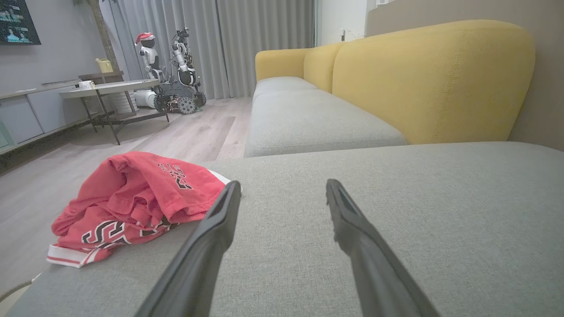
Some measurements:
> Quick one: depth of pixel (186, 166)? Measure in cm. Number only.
36.4
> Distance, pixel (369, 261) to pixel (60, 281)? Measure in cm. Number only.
36.7
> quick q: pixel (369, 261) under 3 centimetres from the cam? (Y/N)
N
